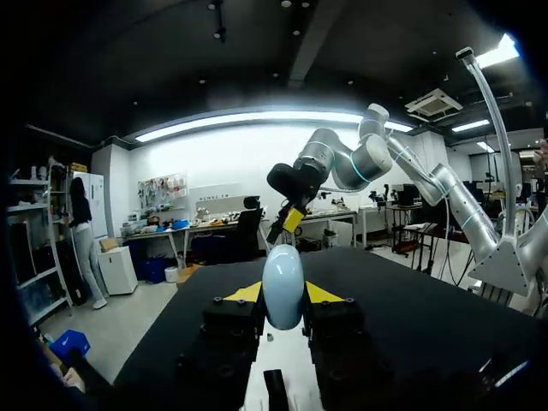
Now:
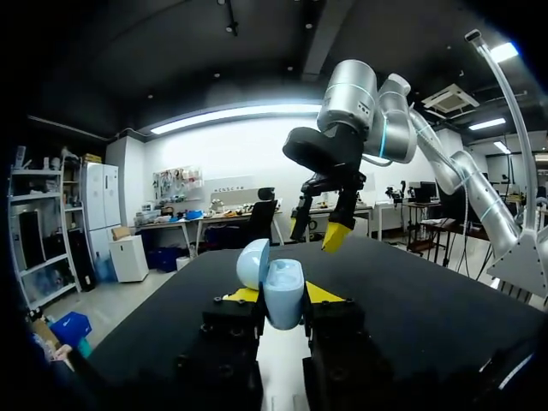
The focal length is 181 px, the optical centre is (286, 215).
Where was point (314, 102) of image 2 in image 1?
[299, 108]
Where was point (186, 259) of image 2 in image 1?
[174, 269]
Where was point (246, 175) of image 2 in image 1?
[231, 182]
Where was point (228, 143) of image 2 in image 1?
[212, 151]
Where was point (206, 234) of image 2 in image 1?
[192, 243]
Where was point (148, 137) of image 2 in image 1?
[133, 145]
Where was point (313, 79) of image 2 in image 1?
[298, 85]
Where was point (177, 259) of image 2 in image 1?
[166, 270]
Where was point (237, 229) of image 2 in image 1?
[223, 238]
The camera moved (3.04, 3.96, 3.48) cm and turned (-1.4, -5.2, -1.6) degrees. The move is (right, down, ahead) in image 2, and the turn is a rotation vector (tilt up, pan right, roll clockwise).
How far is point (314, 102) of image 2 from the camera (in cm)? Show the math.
Match in image 1: (299, 108)
Lens distortion: too large to triangulate
Estimated depth ≈ 252.4 cm
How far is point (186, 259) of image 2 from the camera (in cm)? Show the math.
Match in image 1: (174, 269)
Lens distortion: too large to triangulate
Estimated depth ≈ 228.8 cm
